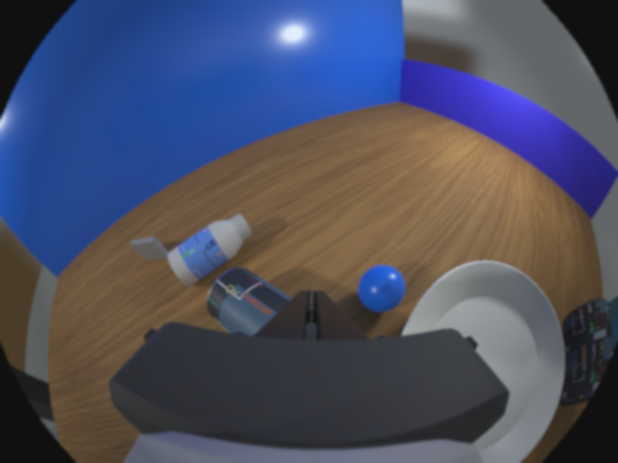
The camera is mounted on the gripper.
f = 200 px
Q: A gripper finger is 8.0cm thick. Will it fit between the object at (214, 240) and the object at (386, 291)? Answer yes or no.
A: Yes.
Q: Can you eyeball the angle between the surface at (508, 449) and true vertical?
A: Around 48°.
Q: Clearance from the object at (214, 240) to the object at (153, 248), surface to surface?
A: Around 4.1cm.
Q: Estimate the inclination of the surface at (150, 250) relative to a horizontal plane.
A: Around 90°.
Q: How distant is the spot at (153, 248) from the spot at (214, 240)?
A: Around 11.2cm.
